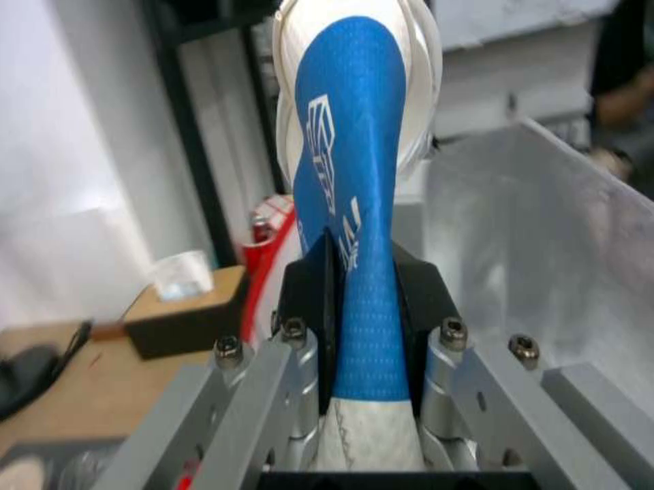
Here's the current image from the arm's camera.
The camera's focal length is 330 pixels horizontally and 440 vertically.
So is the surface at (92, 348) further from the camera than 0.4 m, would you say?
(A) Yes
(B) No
(A)
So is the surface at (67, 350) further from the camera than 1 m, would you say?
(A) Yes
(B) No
(B)
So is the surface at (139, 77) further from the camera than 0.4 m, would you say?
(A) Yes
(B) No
(A)
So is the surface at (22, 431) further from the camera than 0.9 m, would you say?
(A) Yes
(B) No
(B)
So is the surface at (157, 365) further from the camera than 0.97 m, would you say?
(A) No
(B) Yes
(A)
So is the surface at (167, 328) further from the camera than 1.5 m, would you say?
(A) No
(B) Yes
(A)
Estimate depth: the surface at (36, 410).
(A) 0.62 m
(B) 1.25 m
(A)
